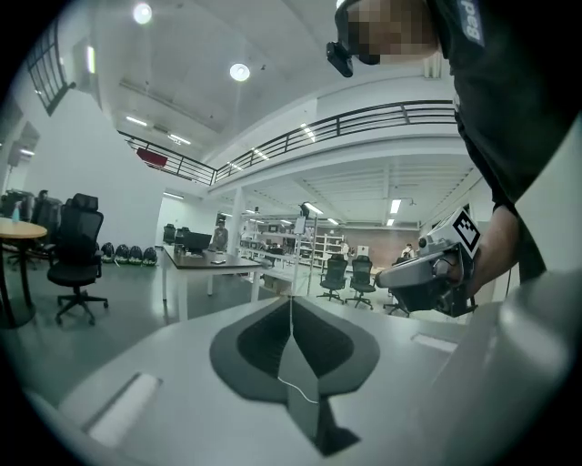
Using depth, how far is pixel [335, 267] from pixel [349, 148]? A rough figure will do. 2.4 m.
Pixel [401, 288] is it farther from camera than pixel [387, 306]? Nope.
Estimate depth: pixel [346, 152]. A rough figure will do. 1.9 m.
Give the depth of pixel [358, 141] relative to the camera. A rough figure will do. 1.6 m.
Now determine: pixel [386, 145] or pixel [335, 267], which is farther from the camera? Pixel [335, 267].
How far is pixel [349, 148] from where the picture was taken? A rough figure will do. 1.8 m.
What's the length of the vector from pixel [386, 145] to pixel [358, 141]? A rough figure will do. 0.4 m.
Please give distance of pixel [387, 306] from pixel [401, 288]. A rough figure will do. 3.3 m.
